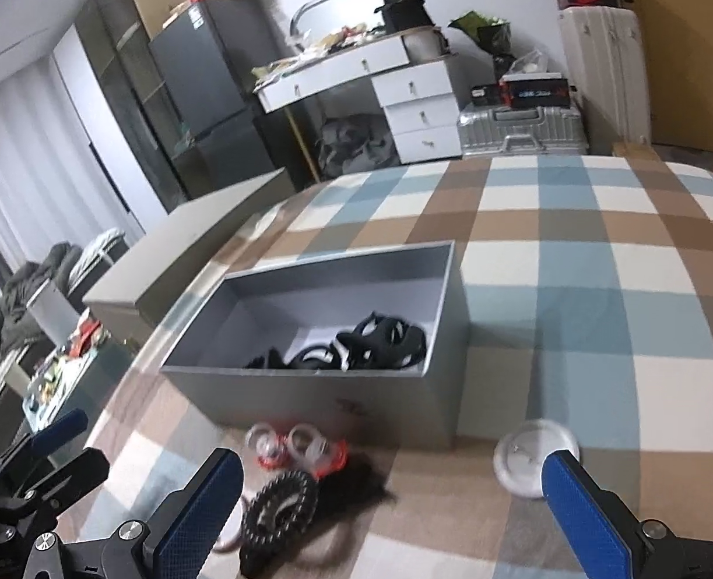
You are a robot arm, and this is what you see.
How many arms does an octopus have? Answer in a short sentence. An octopus has eight arms.
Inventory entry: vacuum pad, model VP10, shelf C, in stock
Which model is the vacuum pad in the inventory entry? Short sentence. The vacuum pad is model VP10.
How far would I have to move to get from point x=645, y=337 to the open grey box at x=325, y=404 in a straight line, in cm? 19.6
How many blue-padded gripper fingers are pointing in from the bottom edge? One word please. Two
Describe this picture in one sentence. A gripper with blue pads faces a checked tablecloth holding an open grey box with black items inside, some hair-tie-like rings and a white disc, with a cluttered room behind.
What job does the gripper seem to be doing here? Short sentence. It seems to be sorting small accessories such as hair ties into or out of a box.
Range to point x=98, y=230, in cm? 261.6
